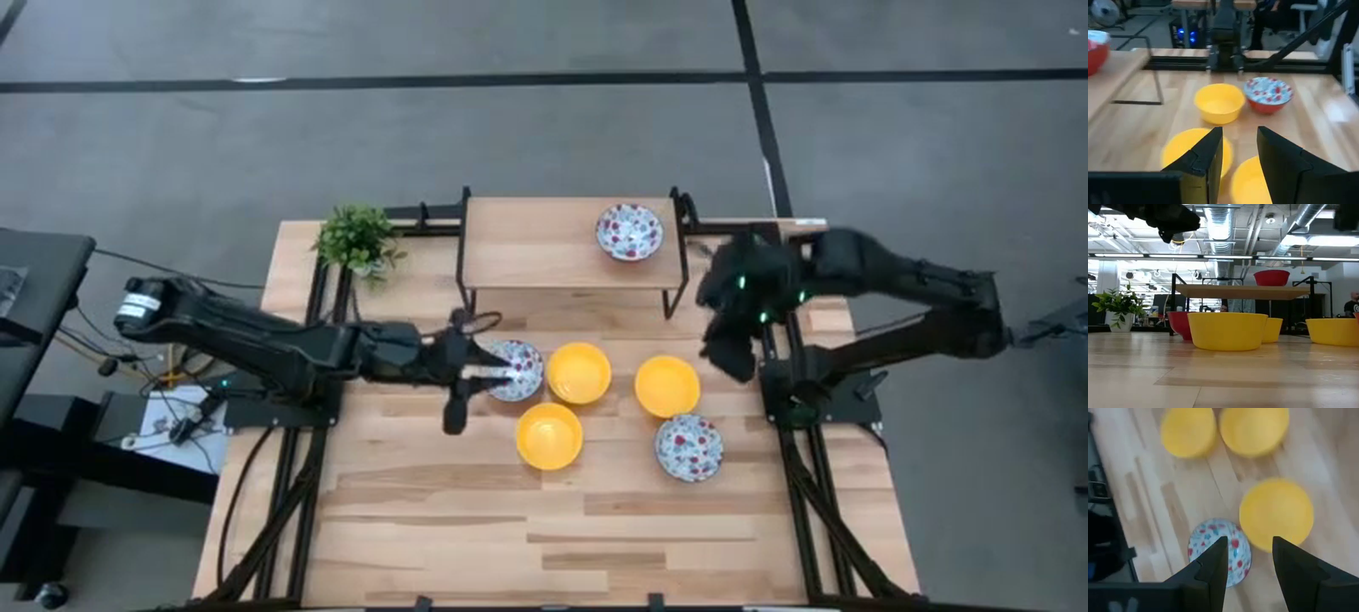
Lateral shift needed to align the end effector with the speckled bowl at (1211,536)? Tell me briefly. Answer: Just about 1.9 in left.
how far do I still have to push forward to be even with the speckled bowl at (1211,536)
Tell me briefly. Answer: 8.0 in or so.
